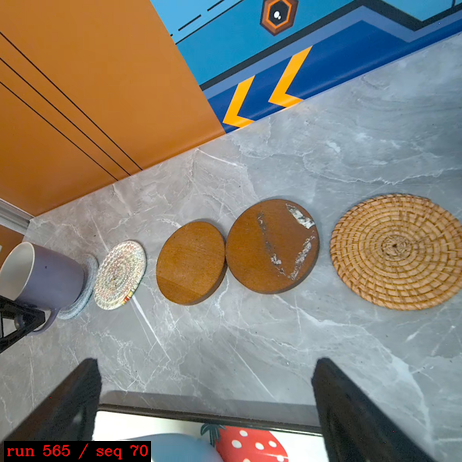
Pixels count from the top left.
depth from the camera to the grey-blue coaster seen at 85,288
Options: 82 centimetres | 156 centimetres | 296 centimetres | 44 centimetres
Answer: 44 centimetres
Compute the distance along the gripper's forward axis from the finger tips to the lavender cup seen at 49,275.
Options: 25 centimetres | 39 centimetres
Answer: 25 centimetres
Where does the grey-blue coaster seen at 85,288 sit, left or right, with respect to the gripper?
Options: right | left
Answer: left
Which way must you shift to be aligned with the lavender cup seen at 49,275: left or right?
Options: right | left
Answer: left
